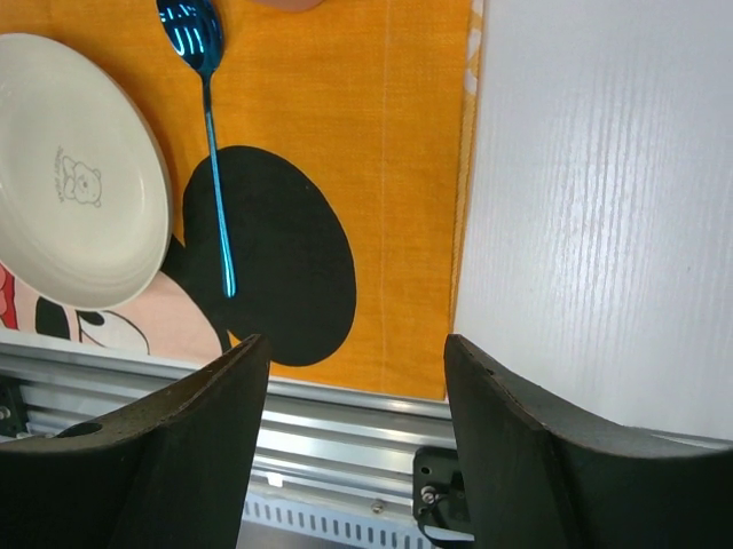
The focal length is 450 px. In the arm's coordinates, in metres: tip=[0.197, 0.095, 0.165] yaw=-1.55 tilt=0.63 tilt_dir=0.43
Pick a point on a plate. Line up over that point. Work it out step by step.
Plate: at (75, 217)
Where the gripper would land: (424, 243)
Error right in the image: about -0.281 m
Error up in the image: about 0.004 m
Image right, in the arm's axes = (cos(yaw), sin(yaw)) = (cos(-1.55), sin(-1.55)) = (0.021, -1.000)
Image up, in the arm's axes = (-sin(yaw), cos(yaw)) = (1.000, 0.021)
Move = error right * image right + error up * image up = -0.281 * (0.021, -1.000) + 0.004 * (1.000, 0.021) = (-0.002, 0.281) m
New position = tip + move = (0.197, 0.095) + (-0.002, 0.281) = (0.195, 0.376) m
Distance to move = sqrt((-0.002)^2 + 0.281^2) = 0.281 m
Lined up to begin with (within 0.02 m)? 0.281 >= 0.02, so no
